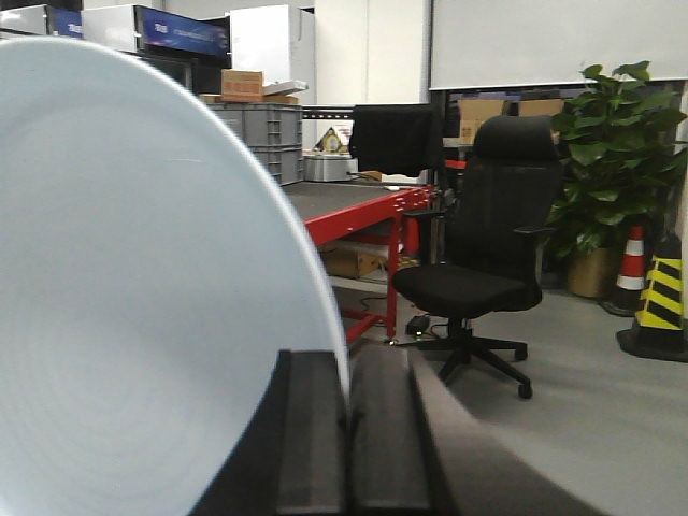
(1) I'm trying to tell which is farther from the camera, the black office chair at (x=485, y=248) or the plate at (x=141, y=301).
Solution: Farther: the black office chair
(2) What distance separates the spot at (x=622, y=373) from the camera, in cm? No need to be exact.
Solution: The camera is 238 cm from the spot at (x=622, y=373).
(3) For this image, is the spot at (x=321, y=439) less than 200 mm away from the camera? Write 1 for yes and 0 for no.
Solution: 1
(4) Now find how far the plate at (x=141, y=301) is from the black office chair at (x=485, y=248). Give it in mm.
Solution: Estimated: 2354 mm.
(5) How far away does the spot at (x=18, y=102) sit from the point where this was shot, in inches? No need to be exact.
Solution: 6 in.
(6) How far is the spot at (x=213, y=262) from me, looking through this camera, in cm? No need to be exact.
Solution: About 15 cm from the camera.
